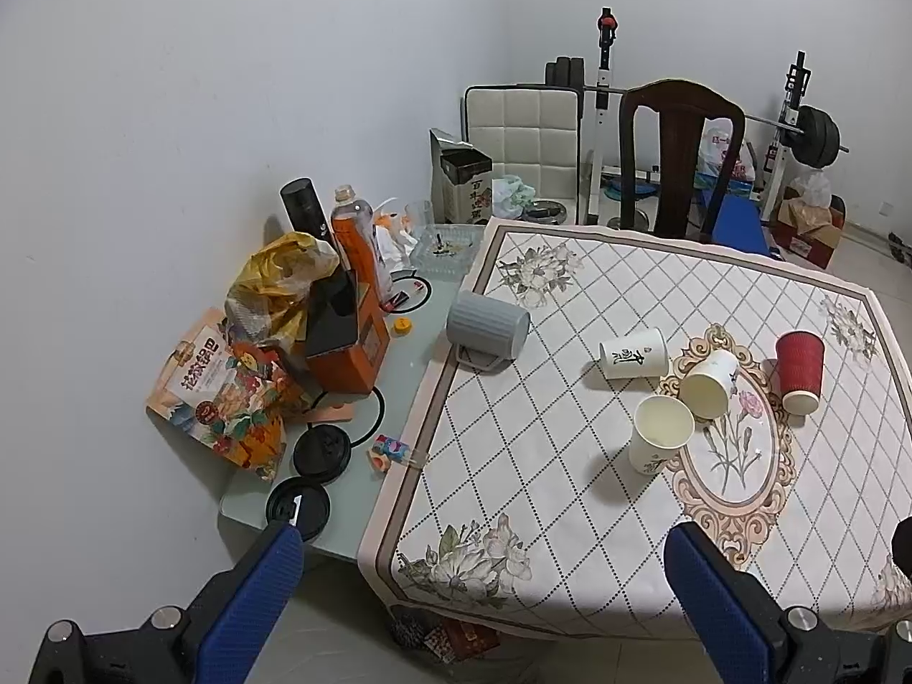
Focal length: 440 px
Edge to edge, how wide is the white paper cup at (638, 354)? 0.061 m.
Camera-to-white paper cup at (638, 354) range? 0.566 m.
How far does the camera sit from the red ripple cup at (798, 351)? 0.529 m.
